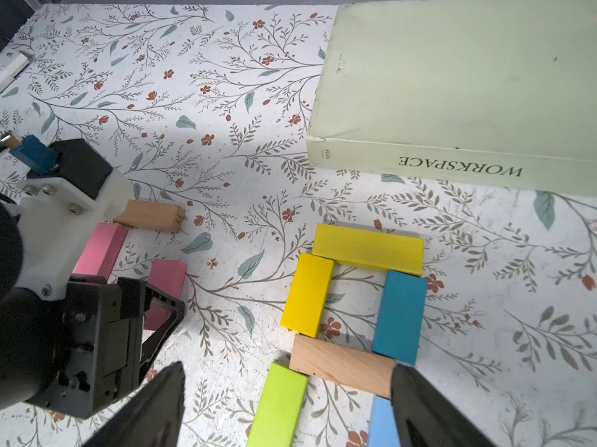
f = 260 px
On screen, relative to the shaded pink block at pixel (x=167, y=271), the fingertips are lower.
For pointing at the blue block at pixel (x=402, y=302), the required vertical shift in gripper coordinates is down.
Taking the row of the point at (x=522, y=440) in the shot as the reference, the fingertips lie above it.
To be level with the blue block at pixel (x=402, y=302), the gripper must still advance 9.7 cm.
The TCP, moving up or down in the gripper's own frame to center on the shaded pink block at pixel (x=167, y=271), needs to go 5.5 cm down.
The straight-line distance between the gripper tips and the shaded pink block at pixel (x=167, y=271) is 19.3 cm.
